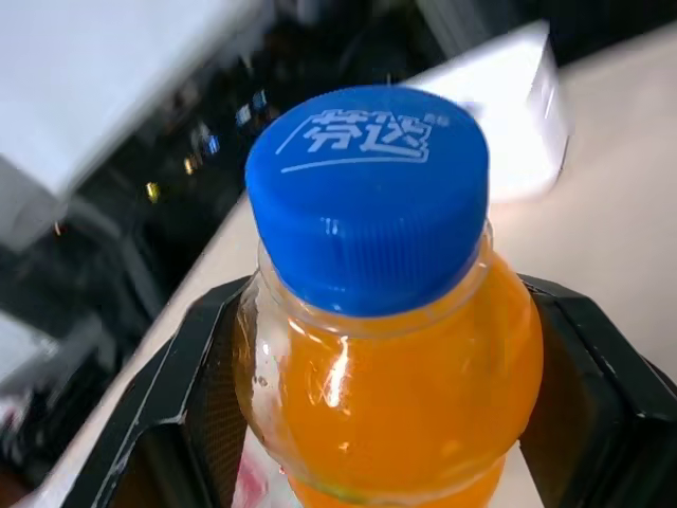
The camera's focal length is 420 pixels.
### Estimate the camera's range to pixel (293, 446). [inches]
2.7 in

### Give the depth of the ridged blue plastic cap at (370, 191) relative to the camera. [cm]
5.4 cm

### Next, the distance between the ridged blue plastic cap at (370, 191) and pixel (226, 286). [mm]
40 mm

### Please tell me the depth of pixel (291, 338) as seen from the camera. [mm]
64 mm

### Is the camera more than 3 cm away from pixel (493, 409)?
yes

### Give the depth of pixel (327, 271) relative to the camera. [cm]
5.5 cm

